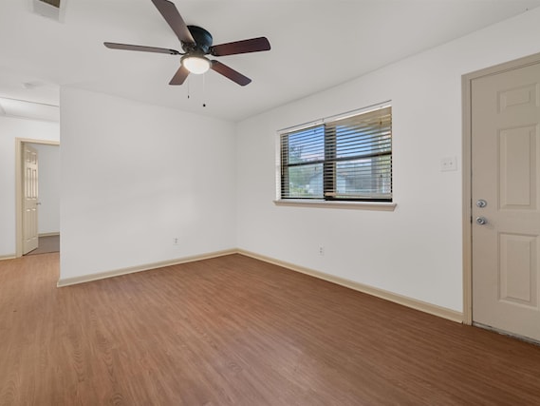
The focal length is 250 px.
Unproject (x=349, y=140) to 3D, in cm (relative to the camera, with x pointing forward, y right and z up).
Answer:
(322, 103, 80)

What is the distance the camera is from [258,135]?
4546mm

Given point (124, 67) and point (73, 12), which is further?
point (124, 67)

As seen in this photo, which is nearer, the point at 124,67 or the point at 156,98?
the point at 124,67

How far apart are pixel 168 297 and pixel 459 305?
2.98 m

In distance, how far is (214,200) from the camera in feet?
15.7

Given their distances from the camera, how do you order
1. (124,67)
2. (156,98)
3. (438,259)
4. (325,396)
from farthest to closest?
(156,98)
(124,67)
(438,259)
(325,396)

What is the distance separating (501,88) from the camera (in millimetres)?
1998

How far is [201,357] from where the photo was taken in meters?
1.85

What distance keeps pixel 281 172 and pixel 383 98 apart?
77.1 inches

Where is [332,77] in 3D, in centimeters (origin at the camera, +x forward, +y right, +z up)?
(301, 76, 150)

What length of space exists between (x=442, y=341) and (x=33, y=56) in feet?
15.1

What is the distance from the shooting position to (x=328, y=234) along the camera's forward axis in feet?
11.1

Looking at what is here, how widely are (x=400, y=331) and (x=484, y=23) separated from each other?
104 inches

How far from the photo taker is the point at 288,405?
1.39 m

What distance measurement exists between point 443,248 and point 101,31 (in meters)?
3.64

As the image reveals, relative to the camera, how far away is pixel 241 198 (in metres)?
4.97

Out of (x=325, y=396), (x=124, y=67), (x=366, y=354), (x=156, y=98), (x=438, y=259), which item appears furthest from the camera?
(x=156, y=98)

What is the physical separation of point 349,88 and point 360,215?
156cm

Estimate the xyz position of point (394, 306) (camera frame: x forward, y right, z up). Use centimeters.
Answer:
(258, 130, -108)

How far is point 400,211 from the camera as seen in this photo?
2.64m

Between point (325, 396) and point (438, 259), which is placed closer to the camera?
point (325, 396)

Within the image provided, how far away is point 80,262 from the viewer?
137 inches
